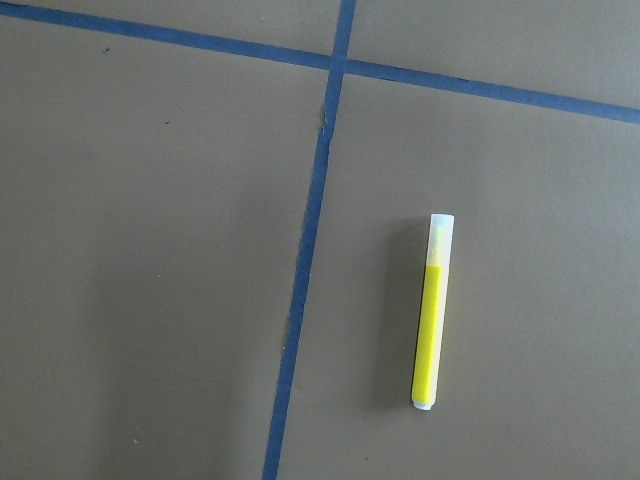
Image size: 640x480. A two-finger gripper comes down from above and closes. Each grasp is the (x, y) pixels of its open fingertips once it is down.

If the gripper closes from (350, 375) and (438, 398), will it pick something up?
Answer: No

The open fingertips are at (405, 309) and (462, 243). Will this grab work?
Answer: No

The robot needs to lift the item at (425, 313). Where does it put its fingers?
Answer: [[404, 306], [457, 312]]

